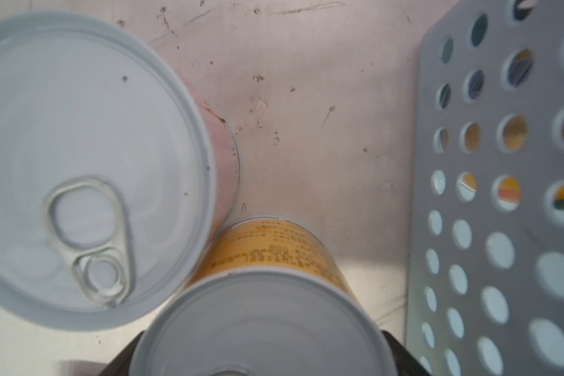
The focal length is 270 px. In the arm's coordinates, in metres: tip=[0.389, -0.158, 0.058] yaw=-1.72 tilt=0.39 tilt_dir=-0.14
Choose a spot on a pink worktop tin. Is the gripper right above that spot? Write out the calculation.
Pink worktop tin: pixel (67, 167)
Spot straight below the gripper: (267, 346)
Gap right in the picture ≈ -0.050 m
Gap up in the picture ≈ 0.059 m
Picture right, in the arm's axes = (cos(yaw), sin(yaw)) = (cos(-1.72), sin(-1.72)) = (-0.149, -0.989)
Picture up, in the arm's axes = (-sin(yaw), cos(yaw)) = (0.989, -0.149)
Move = gap right × picture right + gap up × picture up = -0.050 × (-0.149, -0.989) + 0.059 × (0.989, -0.149) = (0.066, 0.041) m
Target = tip + move = (0.389, -0.158) + (0.066, 0.041) = (0.455, -0.117) m
Length of the move = √(0.066² + 0.041²) = 0.078 m
Lined up (within 0.02 m)? 0.078 ≥ 0.02, so no
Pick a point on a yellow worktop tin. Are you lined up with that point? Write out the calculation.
Yellow worktop tin: pixel (263, 351)
Spot straight below the gripper: (267, 346)
Gap right in the picture ≈ -0.001 m
Gap up in the picture ≈ 0.011 m
Picture right, in the arm's axes = (cos(yaw), sin(yaw)) = (cos(-1.72), sin(-1.72)) = (-0.149, -0.989)
Picture up, in the arm's axes = (-sin(yaw), cos(yaw)) = (0.989, -0.149)
Move = gap right × picture right + gap up × picture up = -0.001 × (-0.149, -0.989) + 0.011 × (0.989, -0.149) = (0.011, -0.001) m
Target = tip + move = (0.389, -0.158) + (0.011, -0.001) = (0.400, -0.159) m
Length of the move = √(0.011² + (-0.001)²) = 0.011 m
Lined up (within 0.02 m)? 0.011 < 0.02, so yes
